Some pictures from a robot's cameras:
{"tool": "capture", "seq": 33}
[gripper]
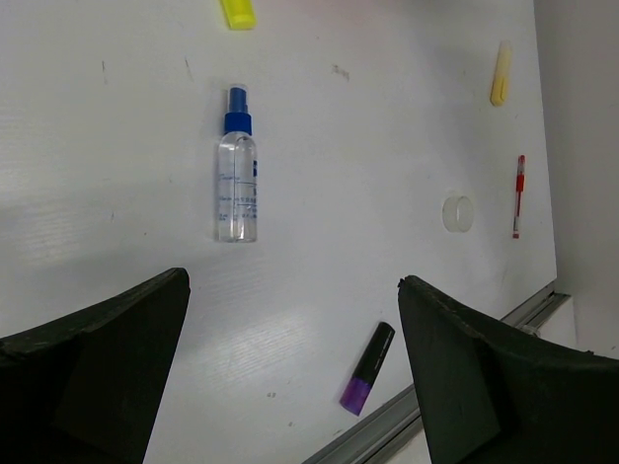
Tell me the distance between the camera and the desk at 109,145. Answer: 27.5 cm
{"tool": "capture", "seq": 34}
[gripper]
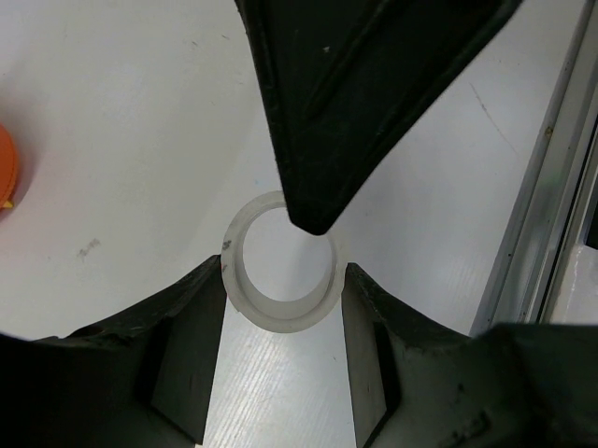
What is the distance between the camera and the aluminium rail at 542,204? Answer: 37.9 cm
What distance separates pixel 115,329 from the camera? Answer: 7.6 cm
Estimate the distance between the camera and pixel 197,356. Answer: 10.4 cm
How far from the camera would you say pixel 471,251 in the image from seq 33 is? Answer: 58.6 cm
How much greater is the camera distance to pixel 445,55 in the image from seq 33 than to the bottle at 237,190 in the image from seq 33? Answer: 23.8 cm
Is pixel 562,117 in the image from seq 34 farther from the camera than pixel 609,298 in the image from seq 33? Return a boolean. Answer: false
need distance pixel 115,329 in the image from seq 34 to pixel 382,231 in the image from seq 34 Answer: 32.4 cm
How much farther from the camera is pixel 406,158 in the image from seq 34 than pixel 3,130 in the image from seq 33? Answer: 15.3 cm
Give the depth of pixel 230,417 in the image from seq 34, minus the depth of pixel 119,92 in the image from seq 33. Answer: 6.0 cm
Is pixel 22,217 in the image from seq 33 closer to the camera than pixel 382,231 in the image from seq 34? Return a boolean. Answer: true
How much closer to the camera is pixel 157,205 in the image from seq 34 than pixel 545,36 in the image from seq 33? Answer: 40.1 cm
